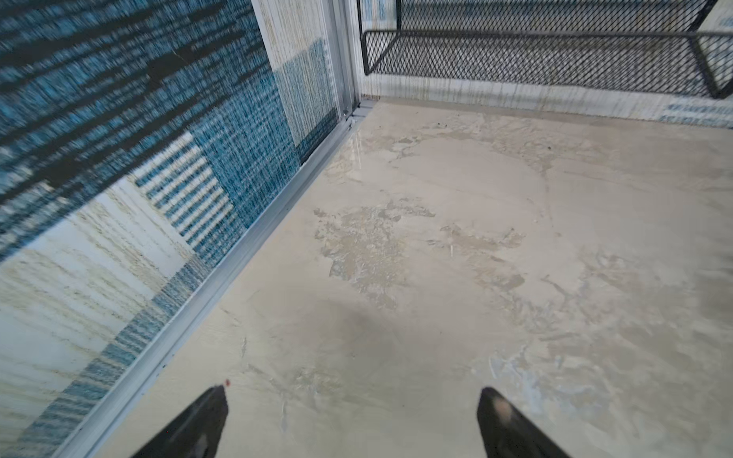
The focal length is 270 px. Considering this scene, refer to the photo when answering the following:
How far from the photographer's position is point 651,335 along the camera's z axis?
199 mm

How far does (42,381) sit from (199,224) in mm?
167

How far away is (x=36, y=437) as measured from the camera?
209mm

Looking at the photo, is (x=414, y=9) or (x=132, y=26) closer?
(x=132, y=26)

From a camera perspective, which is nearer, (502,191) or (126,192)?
(126,192)

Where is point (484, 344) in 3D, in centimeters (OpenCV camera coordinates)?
(8.6, 7.9, 20.4)

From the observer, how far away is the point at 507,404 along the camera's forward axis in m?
0.079

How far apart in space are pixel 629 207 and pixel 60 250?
493 mm

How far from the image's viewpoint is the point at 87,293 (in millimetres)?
215

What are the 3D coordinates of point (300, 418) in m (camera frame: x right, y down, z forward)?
(-0.047, 0.122, 0.185)

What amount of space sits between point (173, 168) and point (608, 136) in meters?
0.493

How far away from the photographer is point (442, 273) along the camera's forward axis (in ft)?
0.796

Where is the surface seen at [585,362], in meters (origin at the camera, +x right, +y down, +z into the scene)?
(0.148, 0.084, 0.192)

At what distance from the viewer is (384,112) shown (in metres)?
0.431

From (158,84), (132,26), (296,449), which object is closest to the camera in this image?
(296,449)

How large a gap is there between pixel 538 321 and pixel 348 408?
153 millimetres

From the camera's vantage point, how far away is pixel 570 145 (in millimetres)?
331

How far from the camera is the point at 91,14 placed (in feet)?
0.568

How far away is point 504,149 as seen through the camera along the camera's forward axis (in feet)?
1.114

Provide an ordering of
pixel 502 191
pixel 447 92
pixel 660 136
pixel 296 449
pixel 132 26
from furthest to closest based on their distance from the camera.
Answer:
pixel 447 92 → pixel 660 136 → pixel 502 191 → pixel 132 26 → pixel 296 449

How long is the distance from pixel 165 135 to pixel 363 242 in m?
0.212

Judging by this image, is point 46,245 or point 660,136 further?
point 660,136

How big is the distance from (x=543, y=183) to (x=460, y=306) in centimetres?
17.2
